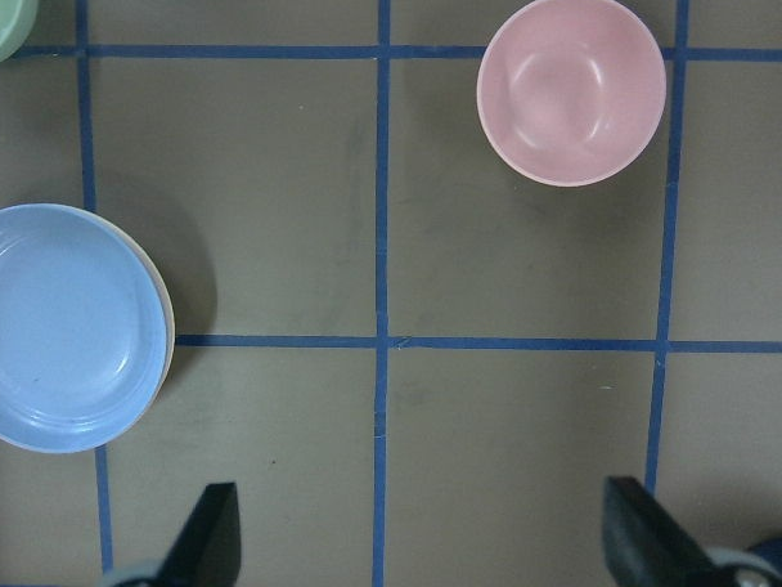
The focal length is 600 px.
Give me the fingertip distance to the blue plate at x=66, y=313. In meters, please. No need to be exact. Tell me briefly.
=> 0.44 meters from the fingertips.
